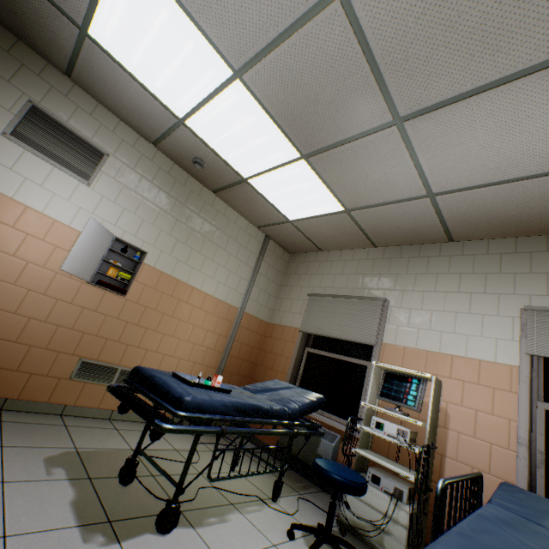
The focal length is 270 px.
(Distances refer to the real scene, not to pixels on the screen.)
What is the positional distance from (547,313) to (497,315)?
1.26 feet

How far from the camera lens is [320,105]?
237 centimetres

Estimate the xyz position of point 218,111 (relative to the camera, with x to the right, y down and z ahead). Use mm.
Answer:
(-566, -1637, 2764)

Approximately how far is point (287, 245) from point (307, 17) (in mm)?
3554

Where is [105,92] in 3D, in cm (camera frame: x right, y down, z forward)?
(-183, -198, 299)

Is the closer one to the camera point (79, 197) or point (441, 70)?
point (441, 70)

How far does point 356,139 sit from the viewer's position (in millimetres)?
2578

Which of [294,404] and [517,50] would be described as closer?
[517,50]

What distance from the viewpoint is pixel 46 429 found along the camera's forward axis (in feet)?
8.23

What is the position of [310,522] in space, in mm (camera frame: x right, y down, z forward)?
(313, 2180, 2410)

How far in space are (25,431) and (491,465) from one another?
411 cm

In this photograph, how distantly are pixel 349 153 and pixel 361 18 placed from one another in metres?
1.10

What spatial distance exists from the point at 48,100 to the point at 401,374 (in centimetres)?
460

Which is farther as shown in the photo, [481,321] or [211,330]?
[211,330]

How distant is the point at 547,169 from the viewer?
89.1 inches

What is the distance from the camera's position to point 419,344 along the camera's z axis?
329 cm

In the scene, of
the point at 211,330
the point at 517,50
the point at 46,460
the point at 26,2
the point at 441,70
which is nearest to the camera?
the point at 517,50

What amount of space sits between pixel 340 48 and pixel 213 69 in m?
1.10

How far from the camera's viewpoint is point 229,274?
4477 mm

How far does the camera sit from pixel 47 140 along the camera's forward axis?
112 inches

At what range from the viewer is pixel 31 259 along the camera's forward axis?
9.04 ft

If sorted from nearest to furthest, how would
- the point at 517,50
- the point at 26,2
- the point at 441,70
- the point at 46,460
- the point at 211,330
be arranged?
the point at 517,50 < the point at 441,70 < the point at 46,460 < the point at 26,2 < the point at 211,330

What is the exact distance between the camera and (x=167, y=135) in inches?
132
